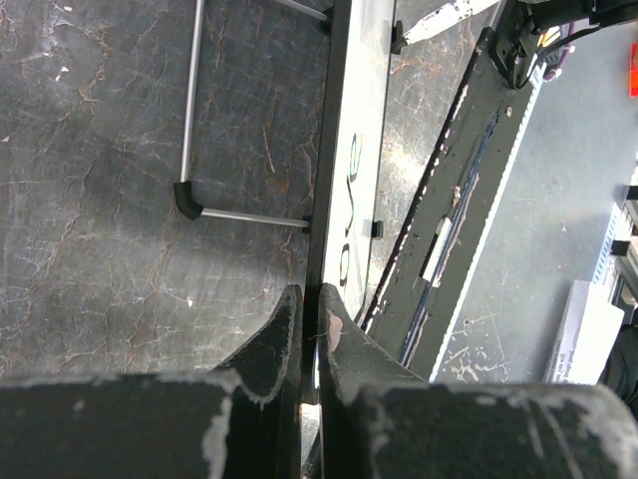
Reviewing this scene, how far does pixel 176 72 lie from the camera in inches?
10.34

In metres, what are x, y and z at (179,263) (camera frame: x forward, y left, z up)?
(0.276, 0.089, -0.016)

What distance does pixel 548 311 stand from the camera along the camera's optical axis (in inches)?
24.58

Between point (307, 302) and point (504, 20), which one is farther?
point (504, 20)

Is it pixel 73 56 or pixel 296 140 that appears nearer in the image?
pixel 73 56

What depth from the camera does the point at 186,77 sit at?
267 millimetres

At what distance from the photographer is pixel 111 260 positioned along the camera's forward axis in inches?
9.85

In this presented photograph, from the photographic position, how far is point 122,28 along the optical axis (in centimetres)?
24.1

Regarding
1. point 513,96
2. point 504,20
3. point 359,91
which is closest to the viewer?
point 359,91

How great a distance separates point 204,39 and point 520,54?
38.4 cm

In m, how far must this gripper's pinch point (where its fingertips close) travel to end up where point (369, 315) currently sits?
0.252

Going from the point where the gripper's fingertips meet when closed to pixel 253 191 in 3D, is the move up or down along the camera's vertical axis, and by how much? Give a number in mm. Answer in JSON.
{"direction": "up", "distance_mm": 53}

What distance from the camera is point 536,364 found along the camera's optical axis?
61.8cm

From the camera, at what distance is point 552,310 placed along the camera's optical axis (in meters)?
0.633

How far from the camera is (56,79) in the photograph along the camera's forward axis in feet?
0.735

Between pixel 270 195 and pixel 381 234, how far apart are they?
4.26 inches

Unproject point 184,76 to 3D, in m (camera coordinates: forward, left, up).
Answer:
(0.267, 0.083, 0.101)

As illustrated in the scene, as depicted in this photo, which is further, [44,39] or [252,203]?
[252,203]

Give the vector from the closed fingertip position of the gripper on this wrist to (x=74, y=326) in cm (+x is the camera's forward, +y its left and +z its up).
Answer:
(9.2, 13.6, -3.0)

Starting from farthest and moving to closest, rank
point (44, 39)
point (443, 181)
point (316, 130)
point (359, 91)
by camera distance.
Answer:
point (443, 181) > point (316, 130) > point (44, 39) > point (359, 91)

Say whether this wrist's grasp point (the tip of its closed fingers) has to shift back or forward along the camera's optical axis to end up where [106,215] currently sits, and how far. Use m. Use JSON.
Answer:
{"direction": "forward", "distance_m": 0.097}

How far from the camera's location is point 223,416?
0.037 metres

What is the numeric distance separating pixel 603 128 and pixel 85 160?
75.8 cm

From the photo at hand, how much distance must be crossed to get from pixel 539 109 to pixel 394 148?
0.928ft

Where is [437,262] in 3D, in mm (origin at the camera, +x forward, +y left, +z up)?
(445, -122, -24)

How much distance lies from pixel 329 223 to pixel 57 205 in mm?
170

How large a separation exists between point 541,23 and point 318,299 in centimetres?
51.6
